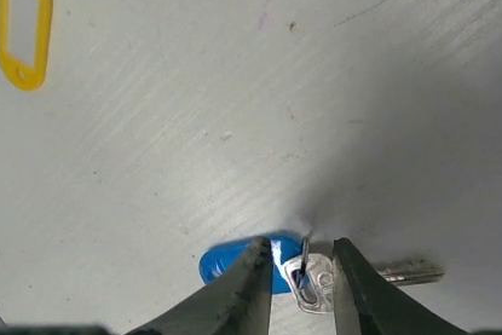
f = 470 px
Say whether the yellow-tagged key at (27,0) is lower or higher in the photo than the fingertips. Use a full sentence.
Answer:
In the photo, the yellow-tagged key at (27,0) appears higher than the fingertips.
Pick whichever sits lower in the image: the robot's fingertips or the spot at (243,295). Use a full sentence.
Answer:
The spot at (243,295) is lower in the image.
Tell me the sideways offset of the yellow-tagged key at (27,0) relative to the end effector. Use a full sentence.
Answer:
Laterally, the yellow-tagged key at (27,0) lies away from the gripper tips by 101mm to the left.
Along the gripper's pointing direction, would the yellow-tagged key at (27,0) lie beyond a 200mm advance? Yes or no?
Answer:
no
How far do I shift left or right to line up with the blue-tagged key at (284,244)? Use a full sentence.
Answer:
The left/right gap between the gripper fingers and the blue-tagged key at (284,244) measures 6mm to the left.
